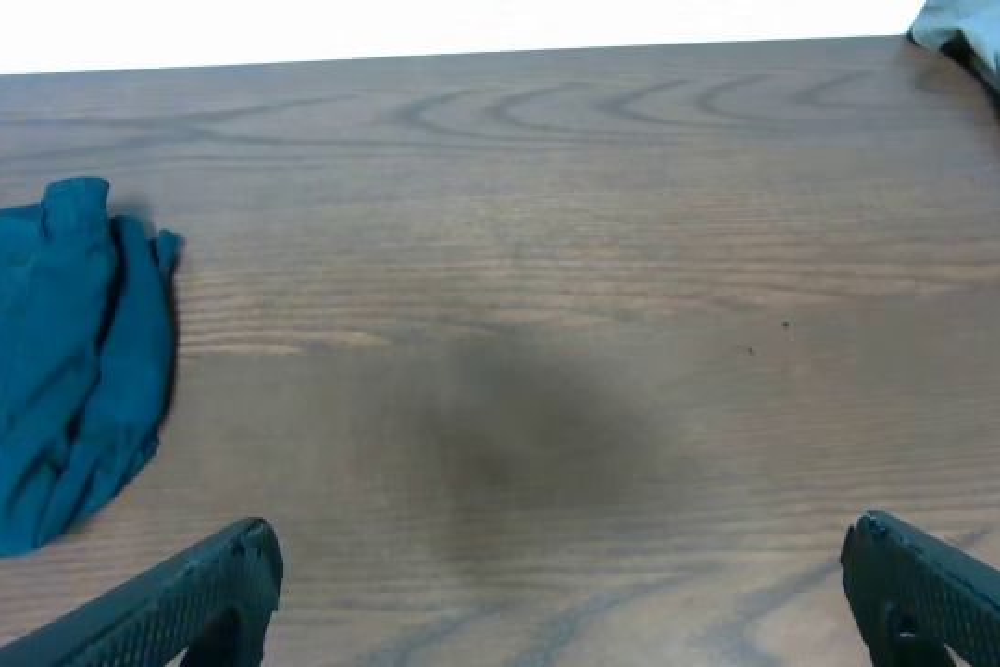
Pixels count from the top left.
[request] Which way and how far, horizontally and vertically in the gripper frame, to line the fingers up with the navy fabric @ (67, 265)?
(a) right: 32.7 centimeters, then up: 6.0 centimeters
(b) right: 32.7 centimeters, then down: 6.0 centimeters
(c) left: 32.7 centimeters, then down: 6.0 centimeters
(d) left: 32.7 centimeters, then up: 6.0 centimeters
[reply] c
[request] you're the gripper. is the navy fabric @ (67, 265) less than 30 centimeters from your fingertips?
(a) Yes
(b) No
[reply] b
